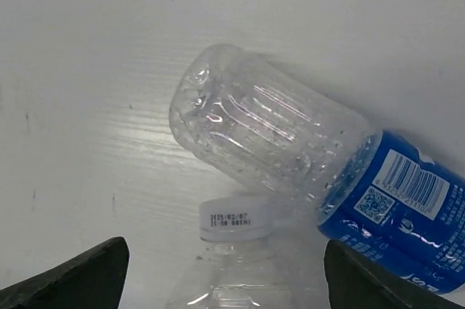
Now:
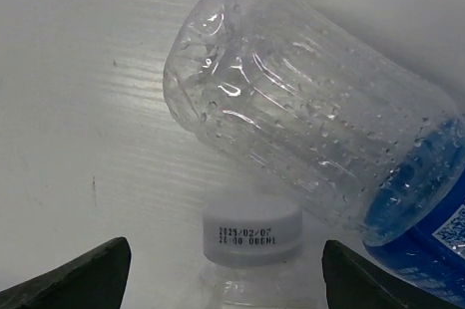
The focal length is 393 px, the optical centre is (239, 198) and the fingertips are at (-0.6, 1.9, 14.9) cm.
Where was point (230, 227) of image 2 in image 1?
[218, 213]
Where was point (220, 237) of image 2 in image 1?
[211, 222]
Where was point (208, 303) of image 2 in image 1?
[203, 272]
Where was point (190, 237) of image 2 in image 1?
[188, 237]
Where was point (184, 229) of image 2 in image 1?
[183, 231]
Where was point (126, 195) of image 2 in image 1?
[138, 207]
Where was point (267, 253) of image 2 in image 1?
[245, 231]
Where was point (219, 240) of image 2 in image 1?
[210, 224]
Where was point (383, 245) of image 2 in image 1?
[326, 220]
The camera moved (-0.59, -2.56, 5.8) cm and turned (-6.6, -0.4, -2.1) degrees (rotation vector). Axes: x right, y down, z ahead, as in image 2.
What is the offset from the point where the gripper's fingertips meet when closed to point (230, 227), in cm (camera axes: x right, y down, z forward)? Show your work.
Same point in image 1: (218, 213)
Lens distortion: small
Without the rotation = (218, 213) rotated by (6.6, 0.4, 2.1) degrees = (221, 167)
Shift in y = 167 - 227 = -60 px
Pixels from centre = 167 - 198 = -31 px
Depth = (focal length * move down - pixels from centre * move ahead) / shift = (393 * (-2.56) - (-31) * 5.8) / (-60) = (-1006.08 - (-179.8)) / (-60) = -826.28 / (-60) = 13.8 cm
Right of the camera = (x - centre x) * depth / focal length = (230 - 239) * 13.8 / 393 = -0.3 cm
Down from the camera = (y - centre y) * depth / focal length = (227 - 198) * 13.8 / 393 = 1.0 cm
Offset = (right, down, depth) - fingertips = (-0.3, 1.0, 13.8) - (-0.6, 1.9, 14.9) = (0.3, -0.9, -1.1) cm
If I closed now, would that point be between the fingertips? maybe
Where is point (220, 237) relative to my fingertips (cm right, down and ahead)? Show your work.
Same point in image 1: (211, 222)
Lens distortion: small
Without the rotation = (211, 222) rotated by (6.6, 0.4, 2.1) degrees = (214, 176)
Shift in y = 176 - 237 = -61 px
Pixels from centre = 176 - 198 = -22 px
Depth = (focal length * move down - pixels from centre * move ahead) / shift = (393 * (-2.56) - (-22) * 5.8) / (-61) = (-1006.08 - (-127.6)) / (-61) = -878.48 / (-61) = 14.4 cm
Right of the camera = (x - centre x) * depth / focal length = (220 - 239) * 14.4 / 393 = -0.7 cm
Down from the camera = (y - centre y) * depth / focal length = (237 - 198) * 14.4 / 393 = 1.4 cm
Offset = (right, down, depth) - fingertips = (-0.7, 1.4, 14.4) - (-0.6, 1.9, 14.9) = (-0.1, -0.5, -0.5) cm
If I closed now, would that point be between the fingertips? yes
